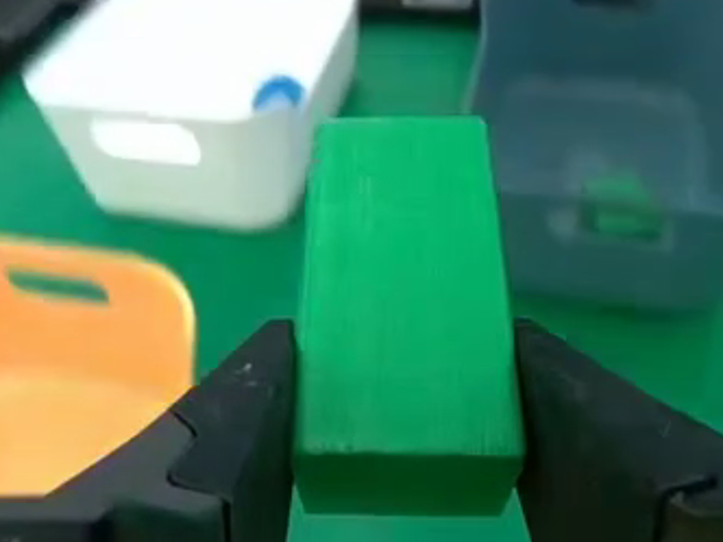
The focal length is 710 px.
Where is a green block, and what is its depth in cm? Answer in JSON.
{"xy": [406, 432], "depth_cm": 8.9}
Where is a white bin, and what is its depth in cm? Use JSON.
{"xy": [188, 81], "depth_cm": 45.9}
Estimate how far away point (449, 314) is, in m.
0.098
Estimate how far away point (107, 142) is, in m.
0.352
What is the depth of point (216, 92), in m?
0.463
